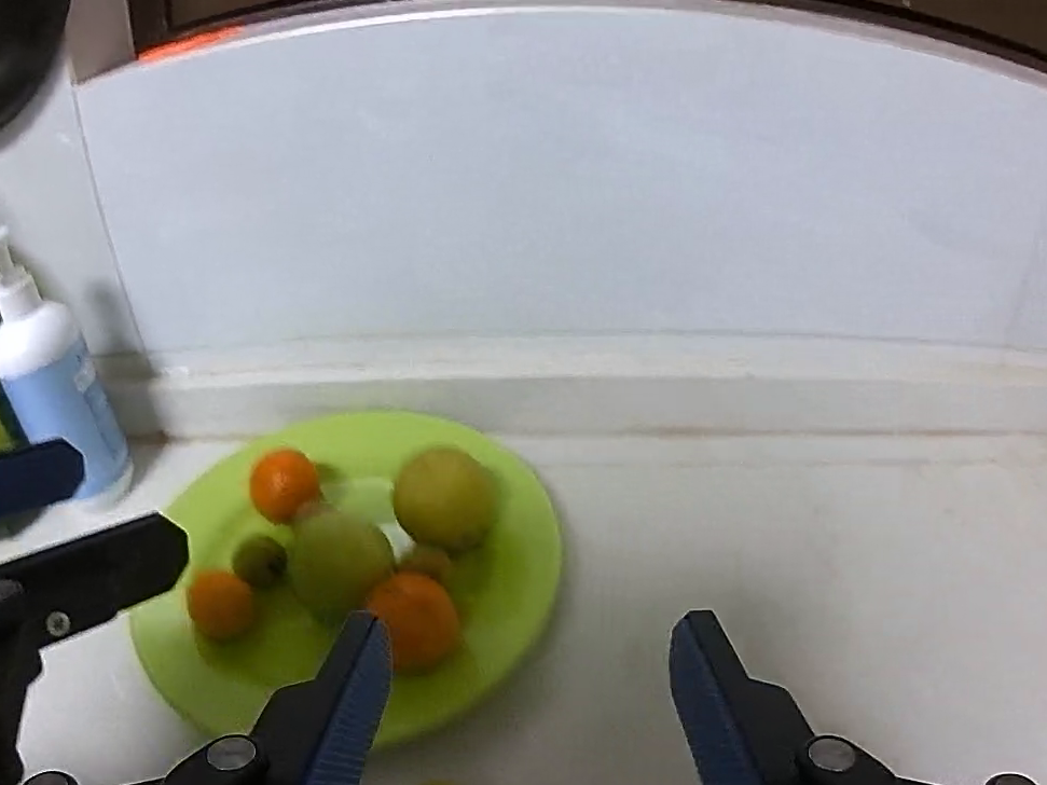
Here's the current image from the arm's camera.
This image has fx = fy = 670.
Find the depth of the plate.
Estimated at 30 cm.
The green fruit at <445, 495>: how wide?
Approximately 5 cm.
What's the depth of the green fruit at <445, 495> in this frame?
The green fruit at <445, 495> sits about 30 cm away.
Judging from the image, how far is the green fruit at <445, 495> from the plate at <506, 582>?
Around 5 cm, point to point.
